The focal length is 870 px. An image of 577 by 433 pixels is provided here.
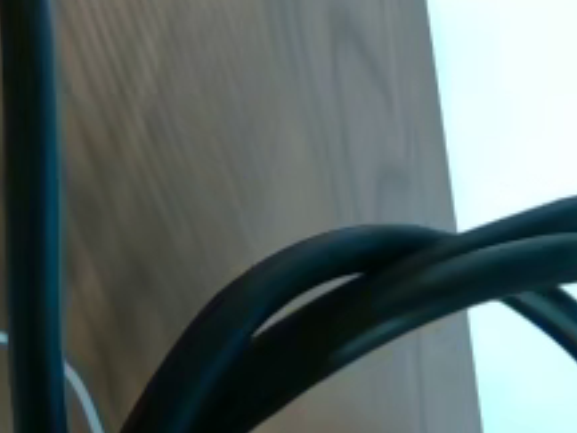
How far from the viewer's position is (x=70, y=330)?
1.168ft

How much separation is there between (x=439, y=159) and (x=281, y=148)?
240 mm

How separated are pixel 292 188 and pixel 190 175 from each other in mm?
101

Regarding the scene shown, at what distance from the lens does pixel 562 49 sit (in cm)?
59.9

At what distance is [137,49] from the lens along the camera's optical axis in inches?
13.98

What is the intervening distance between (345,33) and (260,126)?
0.096m

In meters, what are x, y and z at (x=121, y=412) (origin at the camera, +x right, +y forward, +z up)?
(-0.078, 0.402, -0.093)

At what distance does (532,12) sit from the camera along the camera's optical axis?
0.585 metres

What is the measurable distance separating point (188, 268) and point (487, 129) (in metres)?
0.322

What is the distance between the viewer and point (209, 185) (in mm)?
426

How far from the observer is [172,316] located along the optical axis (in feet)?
1.385

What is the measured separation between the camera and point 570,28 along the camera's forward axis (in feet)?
1.922

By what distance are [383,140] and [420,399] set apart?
0.290 meters

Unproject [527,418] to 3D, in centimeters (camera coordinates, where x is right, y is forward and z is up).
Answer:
(23.1, 94.3, -20.3)

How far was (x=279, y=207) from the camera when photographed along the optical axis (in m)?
0.492

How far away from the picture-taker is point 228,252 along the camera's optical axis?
0.456m

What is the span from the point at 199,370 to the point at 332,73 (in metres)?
0.436

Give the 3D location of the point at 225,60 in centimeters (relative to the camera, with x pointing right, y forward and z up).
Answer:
(-3.1, 41.5, 7.4)
